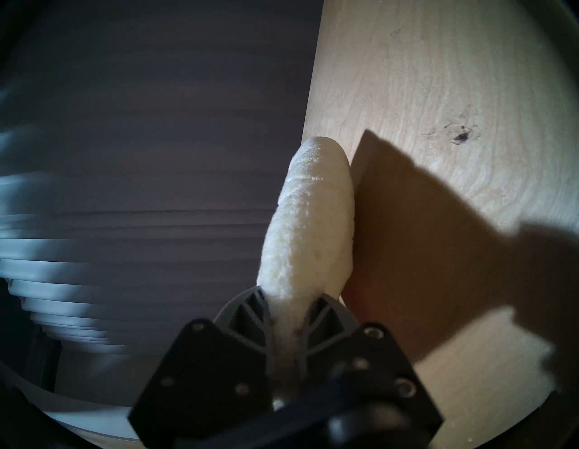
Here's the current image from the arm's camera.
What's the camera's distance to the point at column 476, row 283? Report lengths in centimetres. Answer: 10.3
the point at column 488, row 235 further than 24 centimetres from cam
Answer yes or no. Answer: no
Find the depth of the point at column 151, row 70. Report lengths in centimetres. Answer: 65.3
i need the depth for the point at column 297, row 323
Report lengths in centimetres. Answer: 9.1
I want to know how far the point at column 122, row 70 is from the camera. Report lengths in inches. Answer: 24.5
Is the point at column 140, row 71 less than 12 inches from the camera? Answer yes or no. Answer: no
